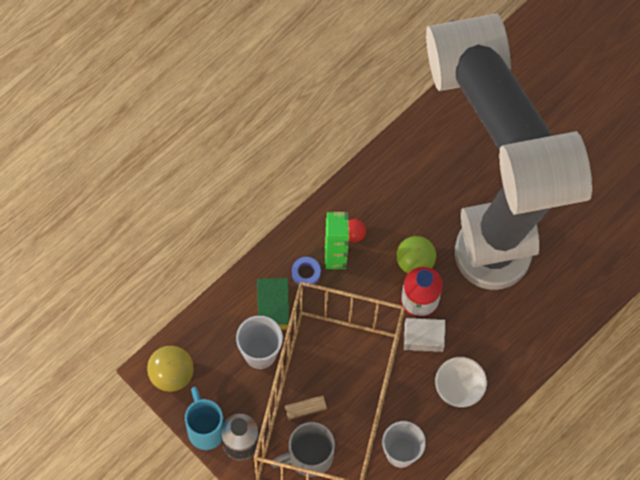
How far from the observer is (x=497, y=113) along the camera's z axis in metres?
3.143

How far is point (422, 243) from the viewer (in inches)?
144.31

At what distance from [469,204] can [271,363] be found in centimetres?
48.3

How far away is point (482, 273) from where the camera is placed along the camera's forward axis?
3.679m

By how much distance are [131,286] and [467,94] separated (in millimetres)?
1522

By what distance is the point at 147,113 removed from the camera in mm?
4685

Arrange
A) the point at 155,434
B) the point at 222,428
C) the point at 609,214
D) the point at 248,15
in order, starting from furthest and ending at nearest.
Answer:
1. the point at 248,15
2. the point at 155,434
3. the point at 609,214
4. the point at 222,428

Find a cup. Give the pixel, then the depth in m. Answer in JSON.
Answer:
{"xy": [403, 443], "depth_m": 3.610}

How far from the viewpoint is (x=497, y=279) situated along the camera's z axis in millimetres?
3676

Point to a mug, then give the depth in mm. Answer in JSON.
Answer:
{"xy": [204, 422], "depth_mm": 3617}

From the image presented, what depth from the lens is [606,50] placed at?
385.8cm

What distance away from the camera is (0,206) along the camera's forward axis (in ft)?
15.122

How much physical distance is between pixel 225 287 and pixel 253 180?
37.96 inches

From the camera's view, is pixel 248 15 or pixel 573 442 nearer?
pixel 573 442

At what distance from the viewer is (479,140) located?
3797 mm

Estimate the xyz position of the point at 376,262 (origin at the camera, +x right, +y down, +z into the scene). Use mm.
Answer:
(105, 42, 3719)

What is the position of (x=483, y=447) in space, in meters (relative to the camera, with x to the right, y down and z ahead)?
(0.363, 0.461, 4.451)

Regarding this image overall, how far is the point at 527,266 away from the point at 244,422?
2.019ft

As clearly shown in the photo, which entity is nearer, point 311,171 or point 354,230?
point 354,230
